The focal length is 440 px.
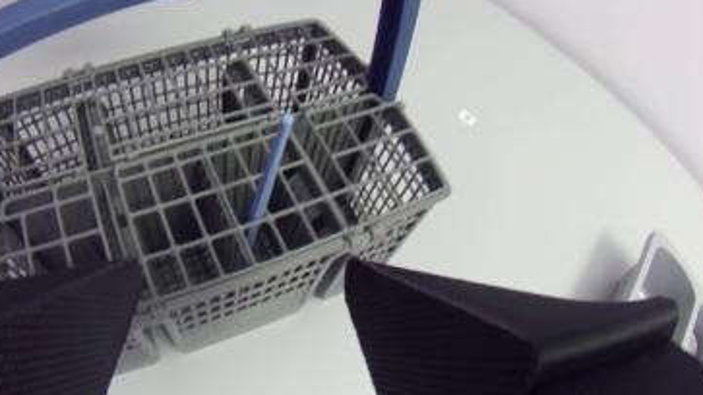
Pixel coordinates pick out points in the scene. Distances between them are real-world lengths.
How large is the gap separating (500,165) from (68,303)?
1.312ft

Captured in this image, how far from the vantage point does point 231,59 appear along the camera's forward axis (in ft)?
0.786

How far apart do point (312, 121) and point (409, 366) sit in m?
0.157

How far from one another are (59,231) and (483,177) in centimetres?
34.5

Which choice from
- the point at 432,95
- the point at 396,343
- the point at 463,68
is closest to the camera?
the point at 396,343

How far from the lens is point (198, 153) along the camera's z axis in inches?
7.74

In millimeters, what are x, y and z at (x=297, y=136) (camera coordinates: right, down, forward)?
(-27, -30, 218)

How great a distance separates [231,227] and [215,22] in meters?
0.331

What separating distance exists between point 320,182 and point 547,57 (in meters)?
0.483

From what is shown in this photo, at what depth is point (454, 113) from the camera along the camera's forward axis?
0.434 metres

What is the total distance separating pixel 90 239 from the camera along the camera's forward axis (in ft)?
0.551

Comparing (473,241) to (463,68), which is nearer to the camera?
(473,241)

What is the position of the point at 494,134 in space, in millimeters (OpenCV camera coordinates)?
(149, -60, 433)

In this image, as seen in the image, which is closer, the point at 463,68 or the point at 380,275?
the point at 380,275

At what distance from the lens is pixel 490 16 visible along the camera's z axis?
0.564 m

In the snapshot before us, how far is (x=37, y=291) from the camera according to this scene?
6.0 cm

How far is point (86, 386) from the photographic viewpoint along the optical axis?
0.074 m

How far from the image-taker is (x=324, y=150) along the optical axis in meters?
0.215

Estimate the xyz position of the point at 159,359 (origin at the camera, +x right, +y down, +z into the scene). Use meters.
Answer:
(-0.116, 0.107, 0.249)

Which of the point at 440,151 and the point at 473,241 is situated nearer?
the point at 473,241

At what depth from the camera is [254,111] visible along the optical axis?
8.69 inches

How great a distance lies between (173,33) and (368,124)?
28.7 centimetres

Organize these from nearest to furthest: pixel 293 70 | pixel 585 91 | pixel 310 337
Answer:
pixel 293 70 → pixel 310 337 → pixel 585 91
